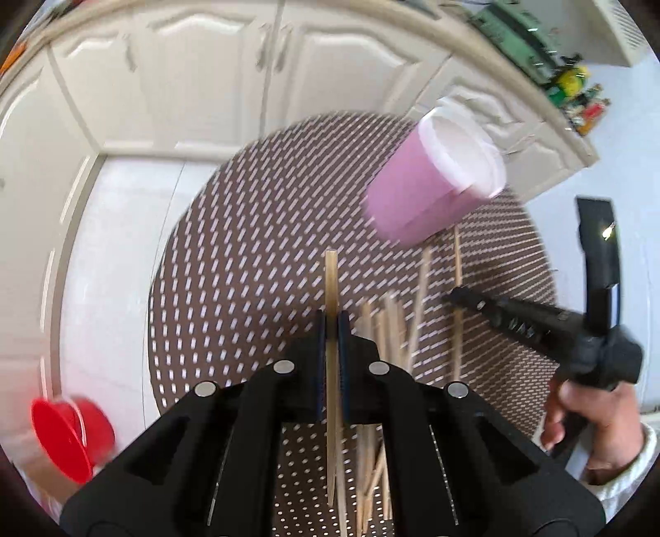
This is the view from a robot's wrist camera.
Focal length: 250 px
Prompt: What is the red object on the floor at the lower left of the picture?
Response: A red bucket

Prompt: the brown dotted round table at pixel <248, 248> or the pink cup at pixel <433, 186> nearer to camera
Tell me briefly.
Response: The pink cup is closest.

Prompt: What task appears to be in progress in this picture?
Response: Picking up wooden sticks with a gripper

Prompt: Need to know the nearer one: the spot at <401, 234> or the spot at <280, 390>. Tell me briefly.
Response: The closer one is the spot at <280, 390>.

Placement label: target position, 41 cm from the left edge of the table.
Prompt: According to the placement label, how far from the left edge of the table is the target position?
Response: The target position is 41 cm from the left edge of the table.

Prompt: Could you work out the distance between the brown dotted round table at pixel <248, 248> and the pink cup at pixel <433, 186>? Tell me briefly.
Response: ~156 mm

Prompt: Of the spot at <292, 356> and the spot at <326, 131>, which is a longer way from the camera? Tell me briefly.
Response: That would be the spot at <326, 131>.

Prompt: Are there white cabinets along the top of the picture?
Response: Yes, there are white cabinets along the top of the picture.

